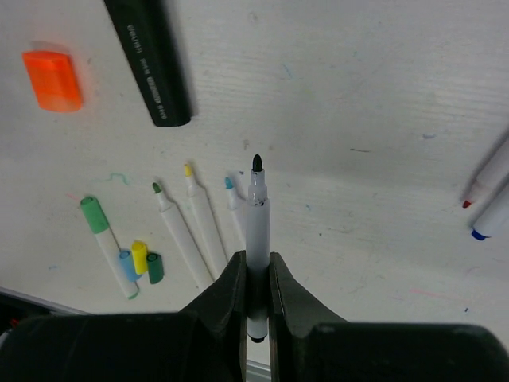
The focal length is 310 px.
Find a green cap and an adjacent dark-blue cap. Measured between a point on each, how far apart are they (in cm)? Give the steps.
Green cap: at (91, 207), depth ≈ 24.7 cm
Adjacent dark-blue cap: at (475, 235), depth ≈ 16.6 cm
Offset in the image plane ≈ 25.1 cm
Depth offset = 24.7 - 16.6 = 8.1 cm
Distance = √(offset in the image plane² + depth offset²) = √(25.1² + 8.1²) = 26.4 cm
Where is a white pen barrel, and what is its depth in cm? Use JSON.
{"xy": [106, 242], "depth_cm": 27.6}
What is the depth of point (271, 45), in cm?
14.6
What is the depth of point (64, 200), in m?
0.26
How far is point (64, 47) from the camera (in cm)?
17.6
